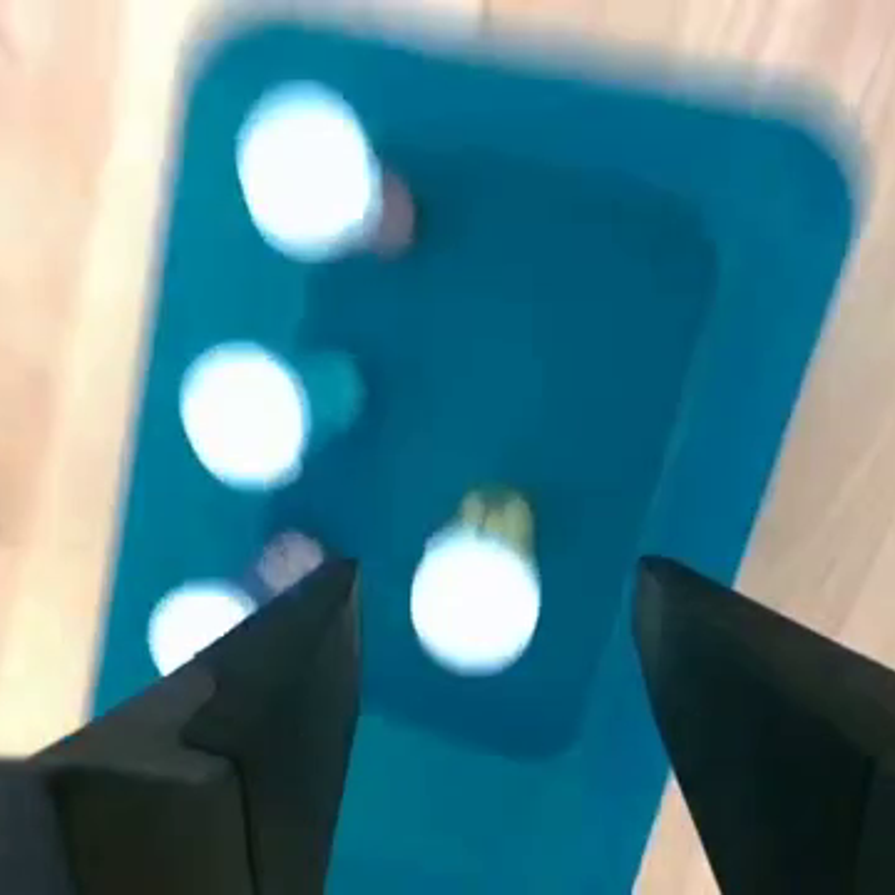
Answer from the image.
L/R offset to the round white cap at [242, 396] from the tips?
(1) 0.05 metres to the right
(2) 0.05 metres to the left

(2)

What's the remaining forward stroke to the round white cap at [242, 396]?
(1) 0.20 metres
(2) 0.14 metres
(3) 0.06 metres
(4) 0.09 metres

(3)

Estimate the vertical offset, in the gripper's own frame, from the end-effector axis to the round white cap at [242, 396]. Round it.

0.01 metres up

